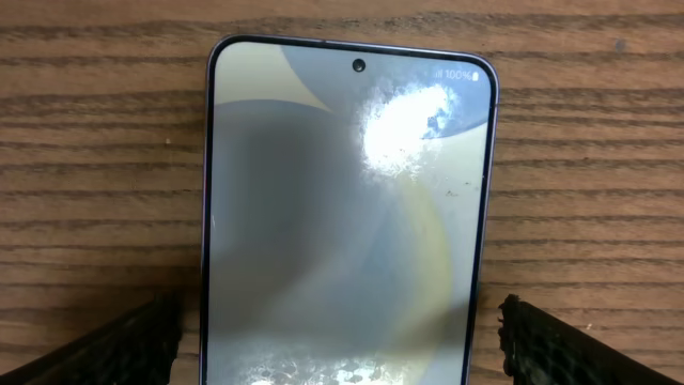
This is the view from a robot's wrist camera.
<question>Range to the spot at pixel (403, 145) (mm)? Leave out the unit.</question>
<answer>97</answer>
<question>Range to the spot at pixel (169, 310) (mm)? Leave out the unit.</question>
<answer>91</answer>
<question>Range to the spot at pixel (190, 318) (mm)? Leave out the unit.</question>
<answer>98</answer>
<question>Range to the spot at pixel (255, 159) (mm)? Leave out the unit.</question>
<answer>95</answer>
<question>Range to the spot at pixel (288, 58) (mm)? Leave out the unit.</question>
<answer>92</answer>
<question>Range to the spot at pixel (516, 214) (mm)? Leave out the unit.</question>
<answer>105</answer>
